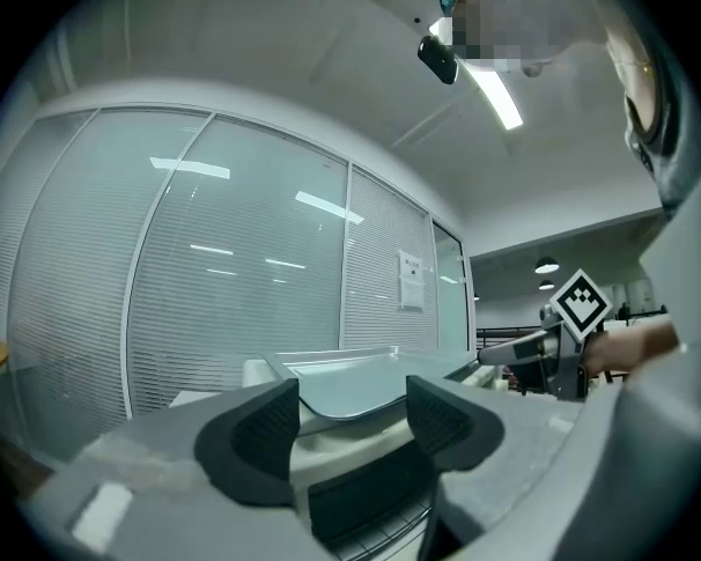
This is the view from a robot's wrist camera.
Query: What distance separates the spot at 347,303 from the camera? No need to be exact.
Result: It's roughly 1016 millimeters from the lens.
Query: Straight-line distance, the spot at 347,303 to the spot at 244,346? No need to be exact.
Result: Approximately 590 millimeters.
Query: What's the as-the-crow-flies distance from the spot at 369,175 to the spot at 329,167? No need to be exact.
Result: Best guess: 385 millimeters.
Query: the depth at the spot at 509,273? No need to be exact.
Result: Looks like 3373 millimeters.
